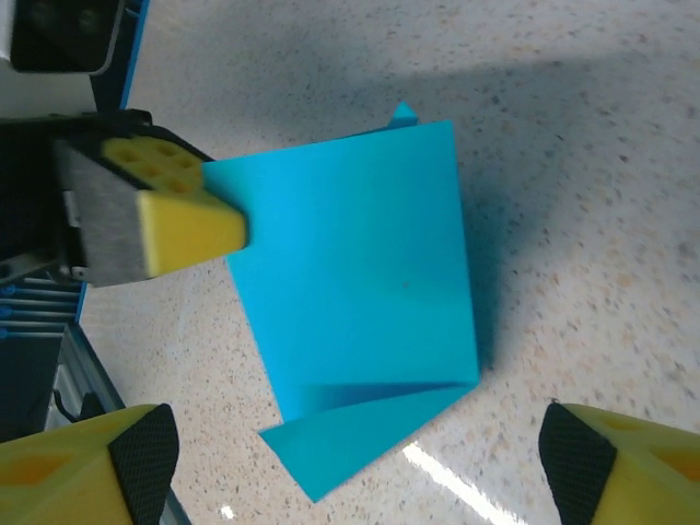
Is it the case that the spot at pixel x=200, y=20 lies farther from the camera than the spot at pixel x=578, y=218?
yes
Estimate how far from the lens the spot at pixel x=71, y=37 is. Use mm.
158
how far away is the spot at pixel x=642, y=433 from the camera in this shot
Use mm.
74
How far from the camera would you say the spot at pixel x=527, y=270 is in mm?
177
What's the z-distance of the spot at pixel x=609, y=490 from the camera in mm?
70
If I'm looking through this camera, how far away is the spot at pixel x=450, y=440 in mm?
192
